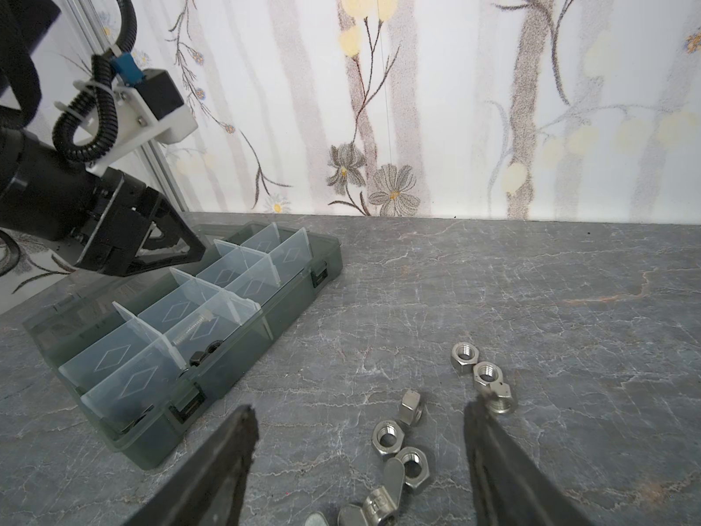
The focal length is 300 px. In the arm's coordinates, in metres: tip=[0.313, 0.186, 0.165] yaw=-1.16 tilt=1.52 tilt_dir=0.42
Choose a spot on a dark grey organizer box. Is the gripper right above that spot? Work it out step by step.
Dark grey organizer box: pixel (168, 417)
Where the gripper would land: below the picture
Error right in the picture ≈ -0.183 m
Error up in the picture ≈ 0.096 m
Picture right, in the arm's axes = (cos(yaw), sin(yaw)) = (cos(-1.16), sin(-1.16)) = (0.399, -0.917)
Picture up, in the arm's axes = (-sin(yaw), cos(yaw)) = (0.917, 0.399)
Move = error right × picture right + error up × picture up = -0.183 × (0.399, -0.917) + 0.096 × (0.917, 0.399) = (0.015, 0.206) m
Target = tip + move = (0.313, 0.186) + (0.015, 0.206) = (0.328, 0.392) m
Distance to move = √(0.015² + 0.206²) = 0.207 m
Lined up (within 0.02 m)? 0.207 ≥ 0.02, so no
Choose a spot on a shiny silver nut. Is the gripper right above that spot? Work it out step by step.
Shiny silver nut: pixel (463, 353)
Where the gripper would land: below the picture
Error right in the picture ≈ 0.081 m
Error up in the picture ≈ 0.153 m
Picture right, in the arm's axes = (cos(yaw), sin(yaw)) = (cos(-1.16), sin(-1.16)) = (0.399, -0.917)
Picture up, in the arm's axes = (-sin(yaw), cos(yaw)) = (0.917, 0.399)
Move = error right × picture right + error up × picture up = 0.081 × (0.399, -0.917) + 0.153 × (0.917, 0.399) = (0.173, -0.013) m
Target = tip + move = (0.313, 0.186) + (0.173, -0.013) = (0.486, 0.173) m
Distance to move = √(0.173² + (-0.013)²) = 0.173 m
Lined up (within 0.02 m)? 0.173 ≥ 0.02, so no
